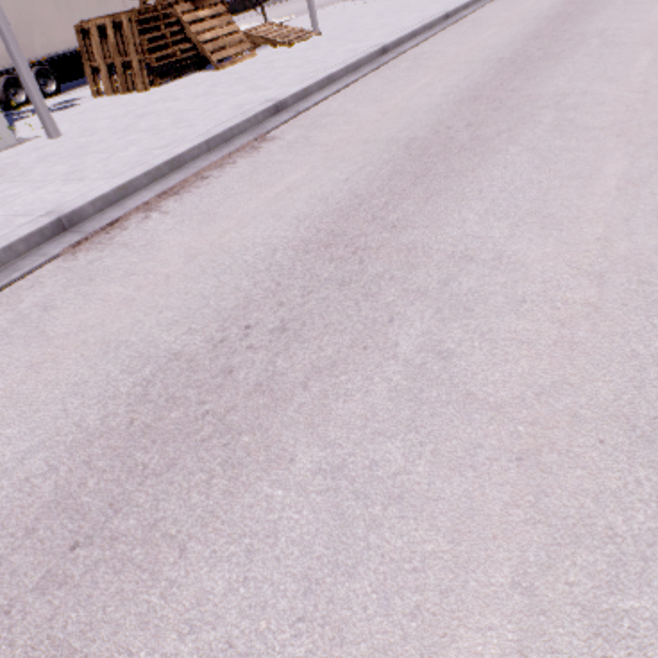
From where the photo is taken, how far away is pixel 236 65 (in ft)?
53.9

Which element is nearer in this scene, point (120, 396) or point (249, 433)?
point (249, 433)

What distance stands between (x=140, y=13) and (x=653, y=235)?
51.4 feet

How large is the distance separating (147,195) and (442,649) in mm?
6969

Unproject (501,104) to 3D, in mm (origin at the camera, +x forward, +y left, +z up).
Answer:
(8322, -2551, 3285)

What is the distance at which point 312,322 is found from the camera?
425 cm

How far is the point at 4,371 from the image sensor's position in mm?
4623

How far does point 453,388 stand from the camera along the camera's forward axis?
3289mm

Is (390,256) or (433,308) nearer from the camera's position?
(433,308)

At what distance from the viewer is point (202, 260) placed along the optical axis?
224 inches

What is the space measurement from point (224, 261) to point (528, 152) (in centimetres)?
361

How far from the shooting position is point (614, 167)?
5.53 meters

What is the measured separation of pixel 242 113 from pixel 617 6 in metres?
10.3

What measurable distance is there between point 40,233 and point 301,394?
4.79 metres

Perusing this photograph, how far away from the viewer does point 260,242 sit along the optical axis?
5773 millimetres

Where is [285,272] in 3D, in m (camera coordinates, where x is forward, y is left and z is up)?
(5.06, 0.37, 0.49)

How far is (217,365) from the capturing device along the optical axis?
403cm

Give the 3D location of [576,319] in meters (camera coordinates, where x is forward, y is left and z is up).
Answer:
(3.59, -1.60, 0.06)

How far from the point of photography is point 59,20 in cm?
2081

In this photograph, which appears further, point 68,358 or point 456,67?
point 456,67

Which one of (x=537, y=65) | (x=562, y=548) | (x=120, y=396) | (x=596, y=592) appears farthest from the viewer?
(x=537, y=65)

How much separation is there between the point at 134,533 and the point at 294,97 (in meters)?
9.69

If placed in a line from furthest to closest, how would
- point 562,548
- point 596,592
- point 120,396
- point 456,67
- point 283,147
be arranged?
1. point 456,67
2. point 283,147
3. point 120,396
4. point 562,548
5. point 596,592
